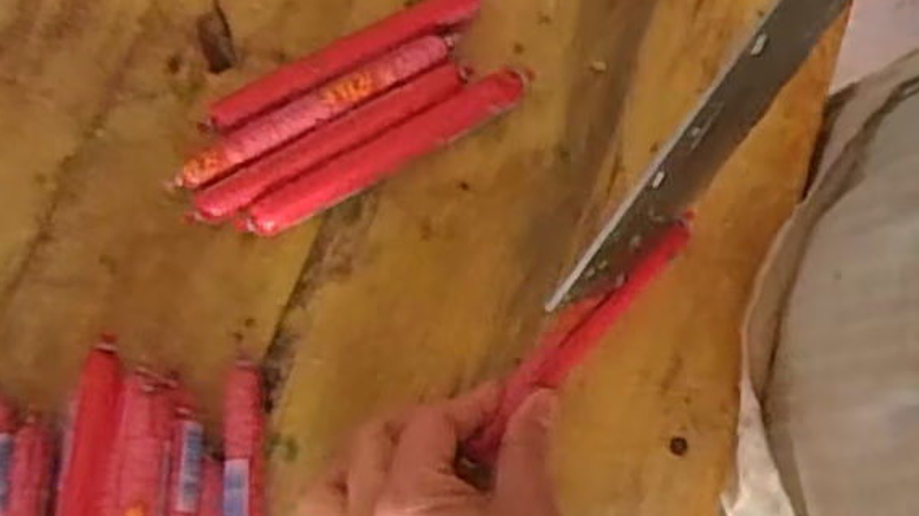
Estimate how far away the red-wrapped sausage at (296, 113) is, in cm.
48.4
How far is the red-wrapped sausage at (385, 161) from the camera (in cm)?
47.4
